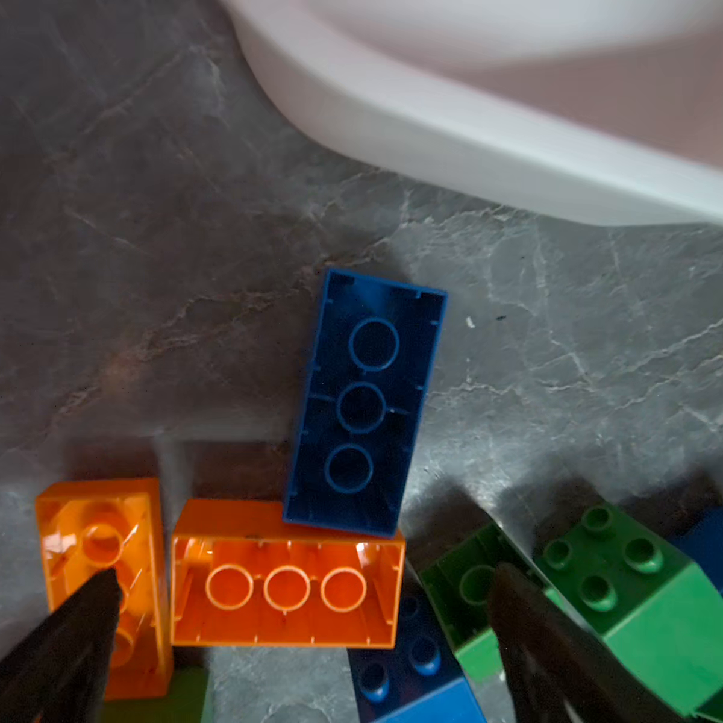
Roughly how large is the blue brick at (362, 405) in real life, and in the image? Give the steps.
Real size ≈ 6.5 cm
Edge pixels: (338, 529), (387, 281)
Size in the image = √((387 − 338)² + (529 − 281)²) = 253 px
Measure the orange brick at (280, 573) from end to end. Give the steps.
Real size ≈ 6.5 cm
Edge pixels: (173, 572), (402, 575)
Size in the image = √((402 − 173)² + (575 − 572)²) = 229 px
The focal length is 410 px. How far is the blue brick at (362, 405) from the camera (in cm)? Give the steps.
Depth = focal length × real size ÷ size in the image = 410 × 6.5 ÷ 253 = 10.5 cm
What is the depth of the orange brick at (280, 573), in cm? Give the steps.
Depth = focal length × real size ÷ size in the image = 410 × 6.5 ÷ 229 = 11.6 cm
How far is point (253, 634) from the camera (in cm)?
11.8
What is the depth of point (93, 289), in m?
0.119
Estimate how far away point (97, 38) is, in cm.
10.9
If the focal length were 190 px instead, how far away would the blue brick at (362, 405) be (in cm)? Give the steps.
Depth = focal length × real size ÷ size in the image = 190 × 6.5 ÷ 253 = 4.9 cm
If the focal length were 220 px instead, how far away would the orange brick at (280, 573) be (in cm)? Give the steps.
Depth = focal length × real size ÷ size in the image = 220 × 6.5 ÷ 229 = 6.2 cm
